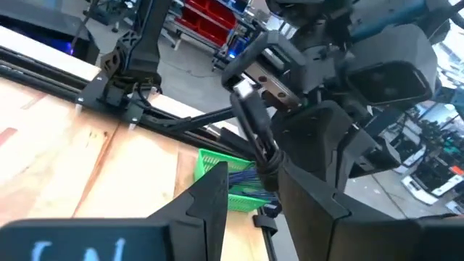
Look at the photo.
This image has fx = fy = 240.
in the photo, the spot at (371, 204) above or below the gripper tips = below
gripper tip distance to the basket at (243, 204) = 15.5 inches
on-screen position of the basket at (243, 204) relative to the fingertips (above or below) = below
